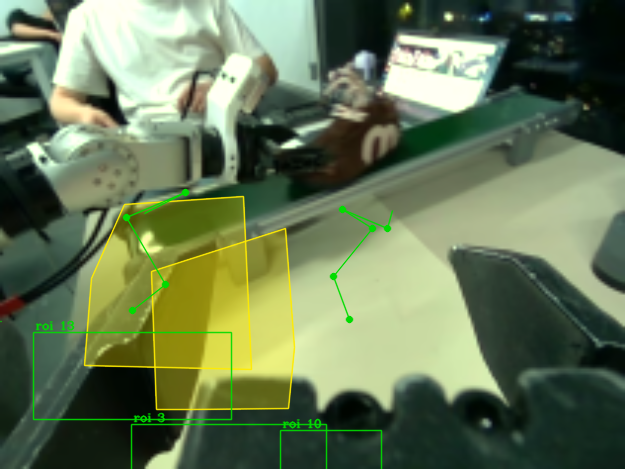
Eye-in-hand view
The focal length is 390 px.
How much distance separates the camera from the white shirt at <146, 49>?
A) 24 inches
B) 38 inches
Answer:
B) 38 inches
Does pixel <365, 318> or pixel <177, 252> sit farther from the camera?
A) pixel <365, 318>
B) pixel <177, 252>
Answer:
A) pixel <365, 318>
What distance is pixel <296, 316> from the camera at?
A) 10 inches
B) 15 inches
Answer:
B) 15 inches
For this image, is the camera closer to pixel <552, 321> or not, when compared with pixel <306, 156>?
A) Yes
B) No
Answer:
A) Yes
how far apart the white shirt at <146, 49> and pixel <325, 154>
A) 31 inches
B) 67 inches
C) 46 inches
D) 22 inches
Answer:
A) 31 inches
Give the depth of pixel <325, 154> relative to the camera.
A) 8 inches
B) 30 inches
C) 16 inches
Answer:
C) 16 inches
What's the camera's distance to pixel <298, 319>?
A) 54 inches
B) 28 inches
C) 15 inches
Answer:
C) 15 inches
